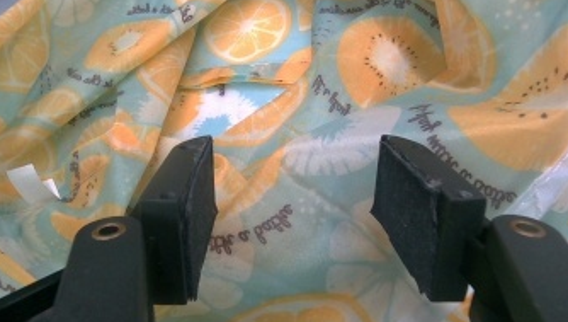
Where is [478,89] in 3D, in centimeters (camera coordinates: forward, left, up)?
(13.7, -7.2, 2.6)

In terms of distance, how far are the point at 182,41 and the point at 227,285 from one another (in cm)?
13.1

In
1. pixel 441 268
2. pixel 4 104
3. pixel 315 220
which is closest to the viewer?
pixel 441 268

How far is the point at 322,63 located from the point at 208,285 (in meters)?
0.099

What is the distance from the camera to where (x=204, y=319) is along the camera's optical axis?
11.4cm

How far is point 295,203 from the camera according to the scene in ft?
0.384

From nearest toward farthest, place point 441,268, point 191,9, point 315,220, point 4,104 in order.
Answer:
point 441,268 < point 315,220 < point 4,104 < point 191,9

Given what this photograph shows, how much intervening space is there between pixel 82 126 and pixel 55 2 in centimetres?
6.3

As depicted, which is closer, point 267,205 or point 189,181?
point 189,181

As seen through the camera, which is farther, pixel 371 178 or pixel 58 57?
pixel 58 57

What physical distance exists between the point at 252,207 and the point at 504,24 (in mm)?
105

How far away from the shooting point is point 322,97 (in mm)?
150

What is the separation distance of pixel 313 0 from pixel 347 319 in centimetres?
15.0

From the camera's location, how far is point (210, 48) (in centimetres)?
20.0

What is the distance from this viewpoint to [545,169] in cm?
10.3

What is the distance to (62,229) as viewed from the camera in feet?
0.421

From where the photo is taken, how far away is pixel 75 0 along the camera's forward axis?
0.182 m

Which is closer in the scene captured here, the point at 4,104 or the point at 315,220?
the point at 315,220

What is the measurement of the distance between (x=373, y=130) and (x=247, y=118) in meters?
0.064

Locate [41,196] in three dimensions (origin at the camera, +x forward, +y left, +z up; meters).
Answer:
(0.149, 0.099, -0.015)

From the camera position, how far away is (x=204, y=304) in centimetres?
11.4

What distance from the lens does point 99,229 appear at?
69mm

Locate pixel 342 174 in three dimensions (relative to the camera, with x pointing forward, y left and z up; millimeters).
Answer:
(118, -18, -4)
